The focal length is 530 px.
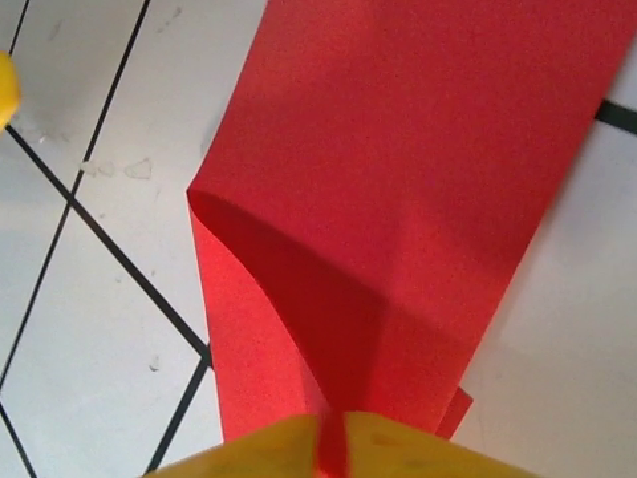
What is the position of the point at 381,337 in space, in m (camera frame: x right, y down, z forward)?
(0.014, 0.022, 0.116)

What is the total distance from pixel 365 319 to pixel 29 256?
17.0cm

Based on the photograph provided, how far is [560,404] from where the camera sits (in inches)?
3.72

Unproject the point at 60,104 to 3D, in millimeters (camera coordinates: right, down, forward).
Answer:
(-108, -57, 220)

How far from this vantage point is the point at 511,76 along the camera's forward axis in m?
0.106

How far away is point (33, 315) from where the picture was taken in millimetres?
215

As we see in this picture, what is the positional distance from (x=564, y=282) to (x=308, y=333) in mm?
59

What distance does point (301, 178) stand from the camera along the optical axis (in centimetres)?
13.5

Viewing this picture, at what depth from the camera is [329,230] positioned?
128 millimetres

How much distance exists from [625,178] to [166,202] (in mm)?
129

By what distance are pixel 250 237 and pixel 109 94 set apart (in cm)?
9.7

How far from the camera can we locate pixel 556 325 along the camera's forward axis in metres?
0.096

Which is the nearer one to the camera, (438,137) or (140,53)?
(438,137)

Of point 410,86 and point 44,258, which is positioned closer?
point 410,86

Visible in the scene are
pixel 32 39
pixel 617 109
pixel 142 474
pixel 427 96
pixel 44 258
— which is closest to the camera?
pixel 617 109

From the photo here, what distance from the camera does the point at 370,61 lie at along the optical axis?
12.7 centimetres

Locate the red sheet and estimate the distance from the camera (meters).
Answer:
[425, 122], 0.116 meters

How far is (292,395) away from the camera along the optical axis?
12.8 centimetres
